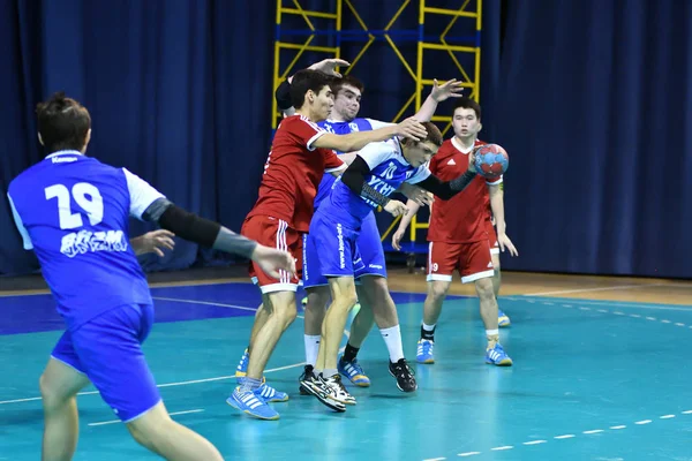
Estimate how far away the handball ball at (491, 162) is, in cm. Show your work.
Edge pixels: (491, 143), (491, 181)
Actual size ≈ 22.8 cm
Apparent size = 181 − 143 = 38 px
Focal length ≈ 1850 px
Depth = focal length × actual size ÷ apparent size = 1850 × 22.8 ÷ 38 = 1110.0 cm
